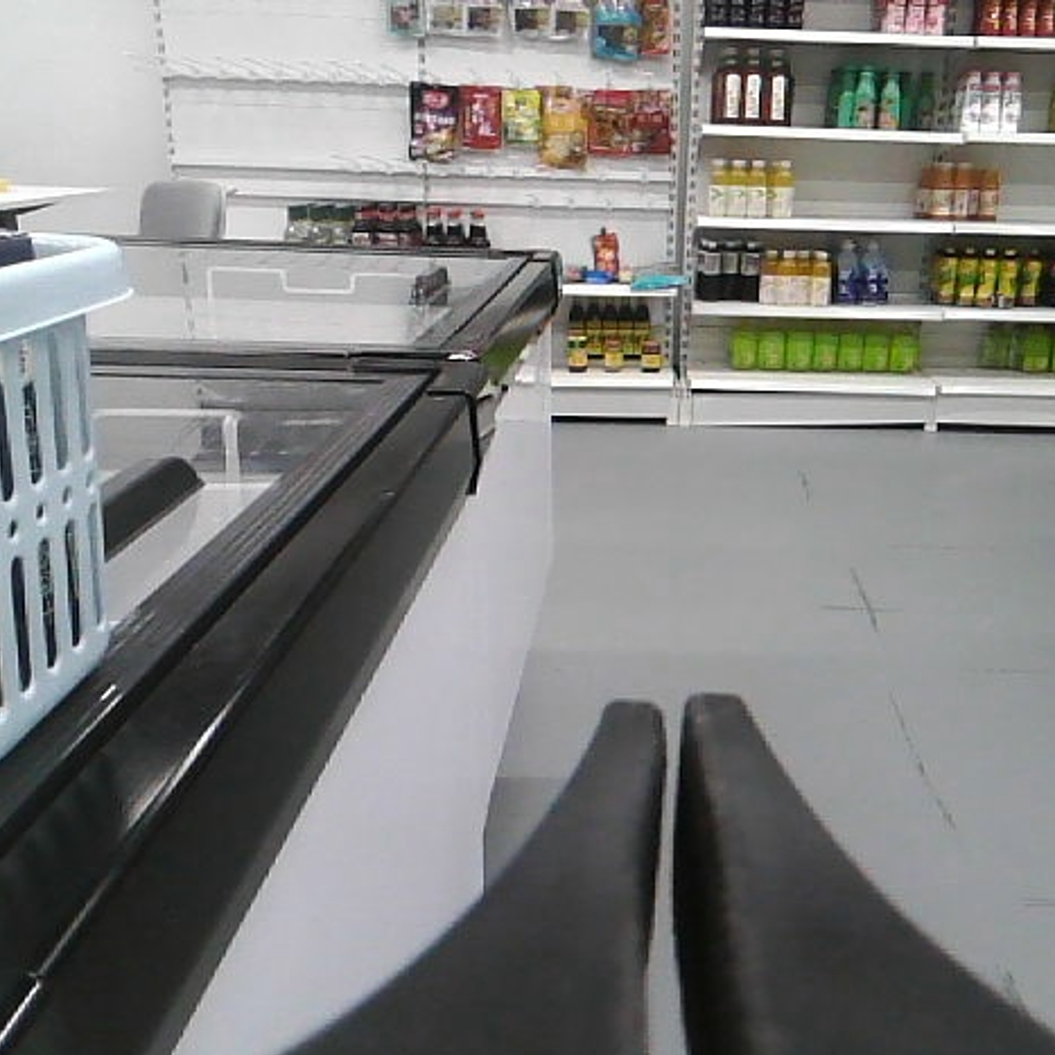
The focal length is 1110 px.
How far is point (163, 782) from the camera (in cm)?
34.6
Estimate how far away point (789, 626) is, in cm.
246.6
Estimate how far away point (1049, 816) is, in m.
1.810
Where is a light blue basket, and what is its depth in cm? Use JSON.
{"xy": [44, 620], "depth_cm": 37.0}
